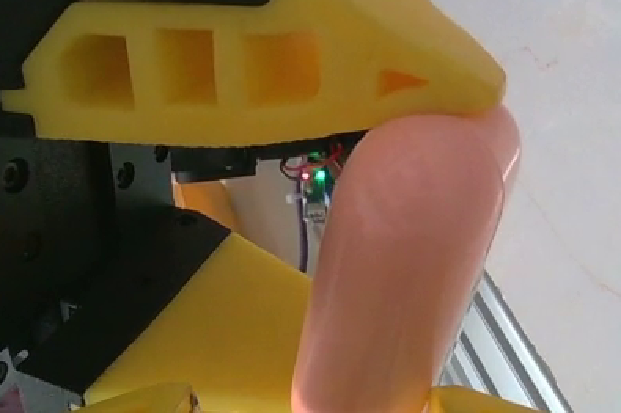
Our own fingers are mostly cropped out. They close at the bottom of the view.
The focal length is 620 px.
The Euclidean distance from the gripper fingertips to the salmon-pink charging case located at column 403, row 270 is 1.2 inches.
